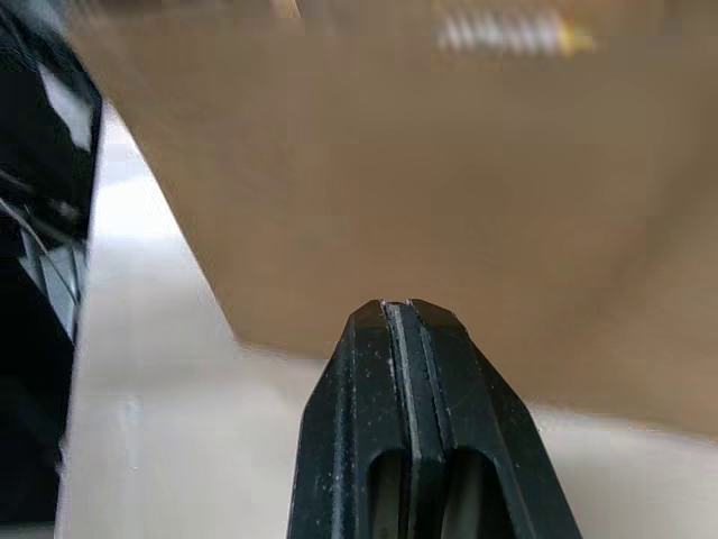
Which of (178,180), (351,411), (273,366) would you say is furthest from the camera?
(273,366)

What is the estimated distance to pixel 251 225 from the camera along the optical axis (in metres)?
0.132

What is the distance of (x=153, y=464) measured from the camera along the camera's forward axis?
0.537 ft

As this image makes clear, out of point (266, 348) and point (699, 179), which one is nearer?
point (699, 179)

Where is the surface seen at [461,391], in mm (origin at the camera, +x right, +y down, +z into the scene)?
(15, 17, 62)

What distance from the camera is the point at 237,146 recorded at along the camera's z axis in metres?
0.113

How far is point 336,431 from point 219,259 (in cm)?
10.5

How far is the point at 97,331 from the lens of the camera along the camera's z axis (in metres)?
0.218

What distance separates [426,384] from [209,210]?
0.095 m

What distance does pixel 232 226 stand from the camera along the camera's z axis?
0.135m

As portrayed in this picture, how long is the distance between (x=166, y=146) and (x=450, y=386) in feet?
0.331

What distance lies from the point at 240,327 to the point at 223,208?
0.217 feet

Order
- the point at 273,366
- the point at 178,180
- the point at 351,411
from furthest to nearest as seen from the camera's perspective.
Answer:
1. the point at 273,366
2. the point at 178,180
3. the point at 351,411

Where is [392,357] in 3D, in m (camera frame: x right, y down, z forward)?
(0.006, 0.014, 0.068)

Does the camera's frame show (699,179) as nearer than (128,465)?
Yes

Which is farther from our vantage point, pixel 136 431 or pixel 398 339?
pixel 136 431

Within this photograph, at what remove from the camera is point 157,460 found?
165mm

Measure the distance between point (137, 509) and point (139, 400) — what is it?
4.6 centimetres

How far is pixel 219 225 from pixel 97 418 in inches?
4.33

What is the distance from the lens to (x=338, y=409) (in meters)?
0.063

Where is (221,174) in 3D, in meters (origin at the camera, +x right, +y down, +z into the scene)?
(-0.036, -0.026, 0.122)

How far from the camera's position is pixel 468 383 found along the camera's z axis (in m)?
0.064

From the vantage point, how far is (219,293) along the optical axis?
0.544 ft
